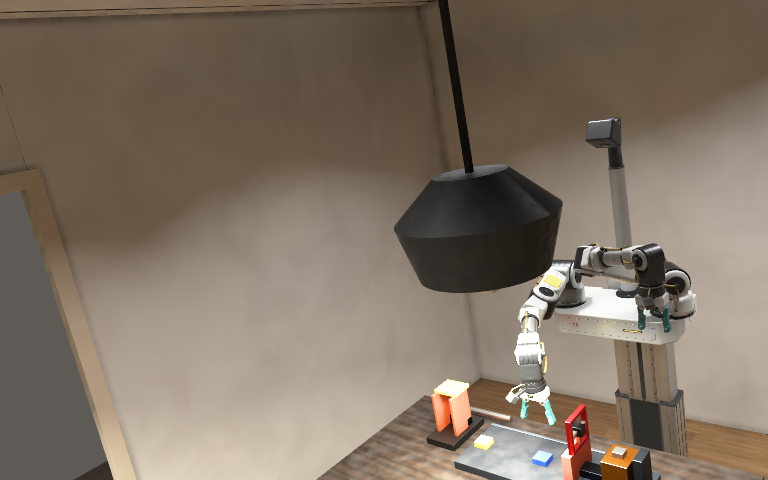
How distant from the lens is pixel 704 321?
11.241ft

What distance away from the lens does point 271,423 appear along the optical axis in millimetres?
3201

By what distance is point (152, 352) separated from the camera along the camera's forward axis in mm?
2713

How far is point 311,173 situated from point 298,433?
1.418m

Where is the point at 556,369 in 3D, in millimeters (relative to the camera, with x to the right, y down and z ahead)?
(1170, 878, 4168)

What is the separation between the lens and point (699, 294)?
3.401 metres

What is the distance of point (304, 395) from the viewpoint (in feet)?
11.037

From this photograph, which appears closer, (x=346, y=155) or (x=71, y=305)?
(x=71, y=305)

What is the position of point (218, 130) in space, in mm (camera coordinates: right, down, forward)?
(-792, -524, 2941)

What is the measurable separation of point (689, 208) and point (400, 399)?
205.6cm

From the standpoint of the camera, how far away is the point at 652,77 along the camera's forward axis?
10.610ft

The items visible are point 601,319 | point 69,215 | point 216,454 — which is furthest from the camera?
point 216,454

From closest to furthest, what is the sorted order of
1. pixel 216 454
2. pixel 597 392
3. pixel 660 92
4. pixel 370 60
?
pixel 216 454, pixel 660 92, pixel 370 60, pixel 597 392

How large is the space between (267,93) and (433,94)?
4.594ft

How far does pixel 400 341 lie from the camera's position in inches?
155.63

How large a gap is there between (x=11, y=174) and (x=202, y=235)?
834 mm

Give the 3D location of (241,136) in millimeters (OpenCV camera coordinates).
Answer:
(-704, -512, 3038)

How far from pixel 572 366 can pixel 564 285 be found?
2196 millimetres

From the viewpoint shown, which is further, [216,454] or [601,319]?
[216,454]

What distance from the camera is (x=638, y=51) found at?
10.635 ft

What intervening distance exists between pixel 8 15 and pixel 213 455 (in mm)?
2057

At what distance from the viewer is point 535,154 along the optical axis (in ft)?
12.482

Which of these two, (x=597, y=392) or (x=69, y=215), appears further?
(x=597, y=392)
